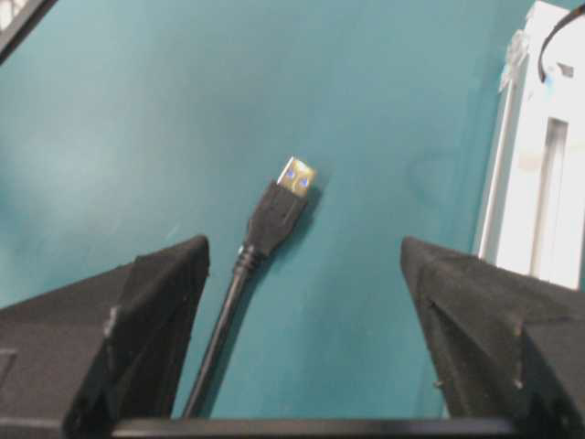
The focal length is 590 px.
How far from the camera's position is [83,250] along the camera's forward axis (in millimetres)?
217

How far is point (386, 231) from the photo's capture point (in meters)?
0.23

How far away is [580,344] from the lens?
0.08 m

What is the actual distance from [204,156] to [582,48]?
0.16m

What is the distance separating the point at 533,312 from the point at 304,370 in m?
0.13

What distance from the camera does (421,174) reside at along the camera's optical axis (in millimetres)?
242

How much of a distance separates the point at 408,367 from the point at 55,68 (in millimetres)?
185

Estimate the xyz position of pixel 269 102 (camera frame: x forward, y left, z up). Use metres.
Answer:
(0.251, 0.008, 0.053)

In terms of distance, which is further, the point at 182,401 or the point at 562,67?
the point at 562,67

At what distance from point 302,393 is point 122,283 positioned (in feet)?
0.39

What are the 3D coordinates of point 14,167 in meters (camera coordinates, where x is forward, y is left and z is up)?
(0.228, 0.105, 0.023)

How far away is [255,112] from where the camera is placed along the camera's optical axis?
0.813 feet

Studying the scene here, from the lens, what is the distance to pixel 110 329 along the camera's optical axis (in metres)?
0.08

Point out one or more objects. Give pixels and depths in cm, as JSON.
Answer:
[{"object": "plug", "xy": [277, 217], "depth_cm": 21.9}]

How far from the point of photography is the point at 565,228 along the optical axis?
0.21 m

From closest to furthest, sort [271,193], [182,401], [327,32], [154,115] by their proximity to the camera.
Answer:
1. [182,401]
2. [271,193]
3. [154,115]
4. [327,32]

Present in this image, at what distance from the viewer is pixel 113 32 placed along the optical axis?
0.26 meters
